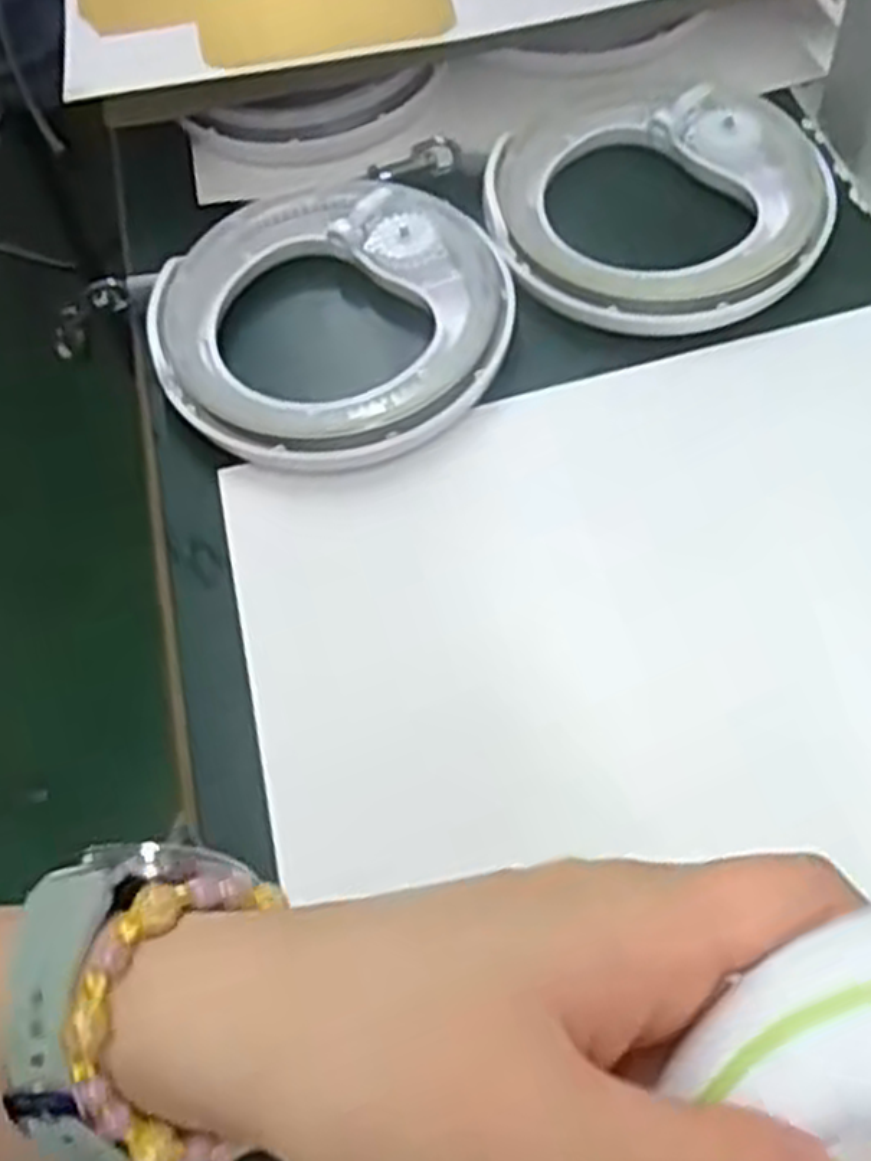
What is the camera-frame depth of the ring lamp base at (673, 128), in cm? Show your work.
Edge pixels: (482, 205), (837, 205)
Real size parallel to the image plane ≈ 13.8 cm
Apparent size = 837 - 482 = 355 px
Focal length ≈ 1100 px
Distance = focal length · real size / apparent size = 1100 · 13.8 / 355 = 42.8 cm
